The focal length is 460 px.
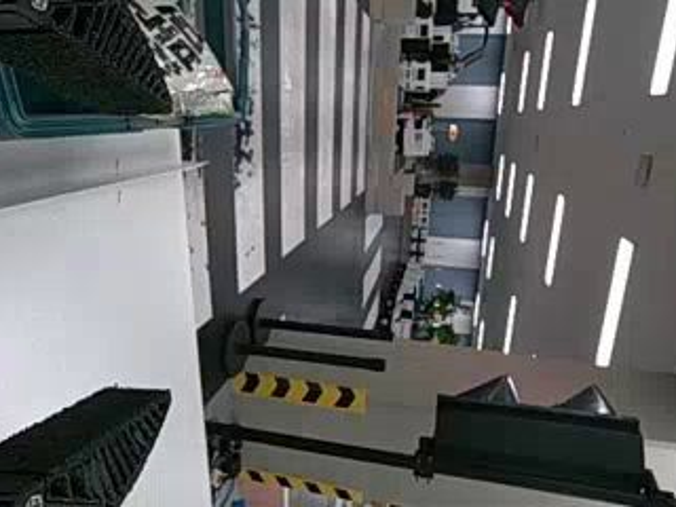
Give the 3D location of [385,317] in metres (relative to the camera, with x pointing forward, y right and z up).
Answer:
(9.714, 1.009, -1.366)

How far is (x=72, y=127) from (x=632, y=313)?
13.822ft

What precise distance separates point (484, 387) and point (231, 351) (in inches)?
55.13

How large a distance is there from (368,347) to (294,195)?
50.78 inches

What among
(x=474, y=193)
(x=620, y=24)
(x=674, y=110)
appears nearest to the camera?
(x=674, y=110)

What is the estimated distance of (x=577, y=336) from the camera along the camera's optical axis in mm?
4890

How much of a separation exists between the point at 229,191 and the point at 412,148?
7220mm

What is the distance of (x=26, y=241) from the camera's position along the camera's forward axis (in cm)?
42.9

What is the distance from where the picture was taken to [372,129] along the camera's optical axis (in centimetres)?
670.6

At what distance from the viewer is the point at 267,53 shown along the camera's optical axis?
9.132ft

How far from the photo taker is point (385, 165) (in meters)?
7.246

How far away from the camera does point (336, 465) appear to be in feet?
8.813

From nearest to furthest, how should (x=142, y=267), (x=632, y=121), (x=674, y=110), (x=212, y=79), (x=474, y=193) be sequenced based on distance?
(x=212, y=79), (x=142, y=267), (x=674, y=110), (x=632, y=121), (x=474, y=193)

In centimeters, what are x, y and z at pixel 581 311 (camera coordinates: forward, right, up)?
(481.7, 259.6, -61.9)

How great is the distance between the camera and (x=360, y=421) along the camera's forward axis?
8.564 ft

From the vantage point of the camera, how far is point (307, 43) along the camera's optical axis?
3.496 meters

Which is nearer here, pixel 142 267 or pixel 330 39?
pixel 142 267

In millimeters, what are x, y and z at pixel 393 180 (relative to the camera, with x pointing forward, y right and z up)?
(7951, 974, 1267)

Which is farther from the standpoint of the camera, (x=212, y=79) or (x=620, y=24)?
(x=620, y=24)

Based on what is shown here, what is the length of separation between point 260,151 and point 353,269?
3645 millimetres

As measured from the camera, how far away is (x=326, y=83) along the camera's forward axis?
412.3cm

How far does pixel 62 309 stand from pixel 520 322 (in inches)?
326.07
